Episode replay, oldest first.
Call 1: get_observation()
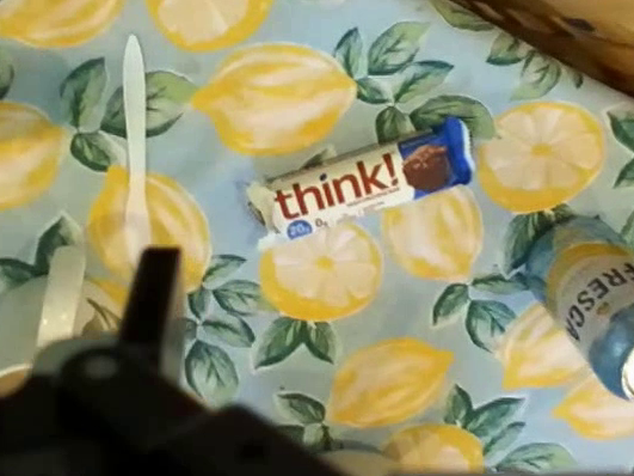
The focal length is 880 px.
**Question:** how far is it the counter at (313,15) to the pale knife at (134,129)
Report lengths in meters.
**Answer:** Around 0.120m, point to point.

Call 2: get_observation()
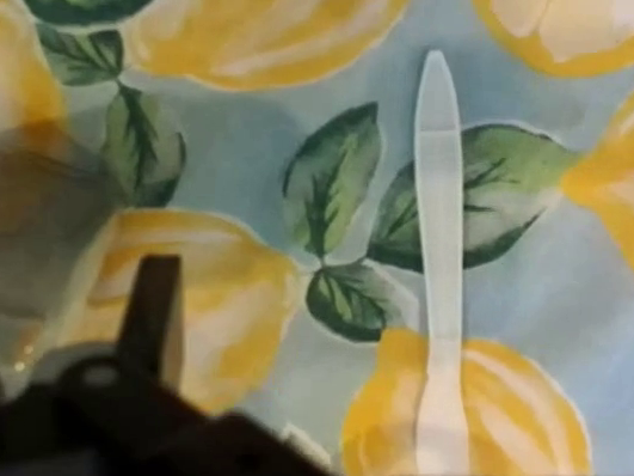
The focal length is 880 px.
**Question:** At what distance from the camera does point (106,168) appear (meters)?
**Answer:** 0.228m.

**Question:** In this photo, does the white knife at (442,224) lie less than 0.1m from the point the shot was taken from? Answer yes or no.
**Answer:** No

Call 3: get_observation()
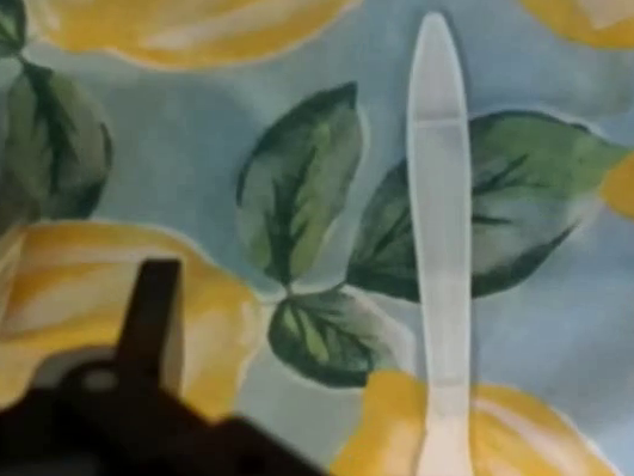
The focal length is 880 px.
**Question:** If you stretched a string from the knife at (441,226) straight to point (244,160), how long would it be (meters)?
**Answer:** Estimated: 0.042m.

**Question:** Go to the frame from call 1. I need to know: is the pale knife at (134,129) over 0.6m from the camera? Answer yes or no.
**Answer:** No

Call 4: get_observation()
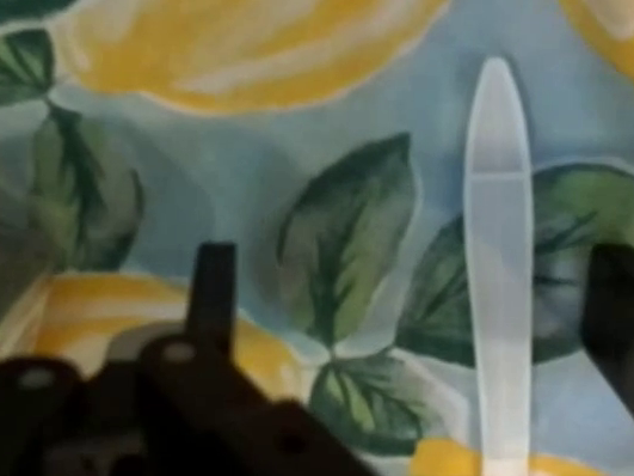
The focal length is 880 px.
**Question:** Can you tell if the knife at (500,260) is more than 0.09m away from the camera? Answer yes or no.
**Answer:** Yes

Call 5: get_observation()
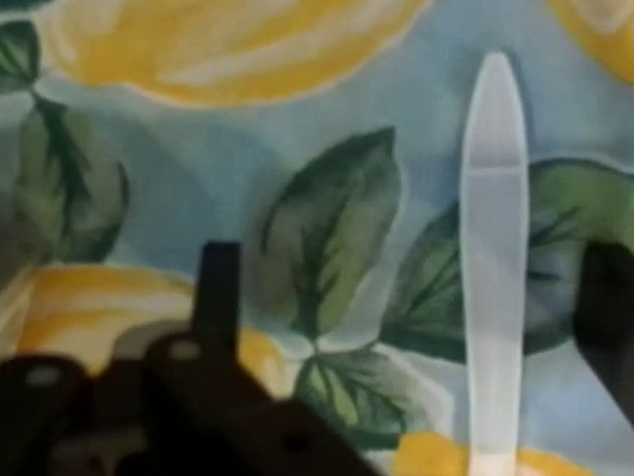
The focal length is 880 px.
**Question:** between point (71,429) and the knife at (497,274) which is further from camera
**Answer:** The knife at (497,274), it's more distant.

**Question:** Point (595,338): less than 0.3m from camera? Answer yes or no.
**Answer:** Yes

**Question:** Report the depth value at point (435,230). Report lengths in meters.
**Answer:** Around 0.165m.

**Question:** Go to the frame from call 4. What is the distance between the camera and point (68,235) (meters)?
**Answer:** Around 0.168m.

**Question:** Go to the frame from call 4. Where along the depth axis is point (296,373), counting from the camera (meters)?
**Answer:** Maybe 0.176m.

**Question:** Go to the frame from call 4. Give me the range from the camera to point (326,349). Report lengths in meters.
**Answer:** Somewhere near 0.174m.

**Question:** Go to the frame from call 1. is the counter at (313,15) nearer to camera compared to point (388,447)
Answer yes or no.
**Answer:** Yes

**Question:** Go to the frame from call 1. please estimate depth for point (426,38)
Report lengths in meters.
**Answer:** Approximately 0.501m.

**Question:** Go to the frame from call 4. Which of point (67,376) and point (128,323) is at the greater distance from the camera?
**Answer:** Point (128,323) is farther.

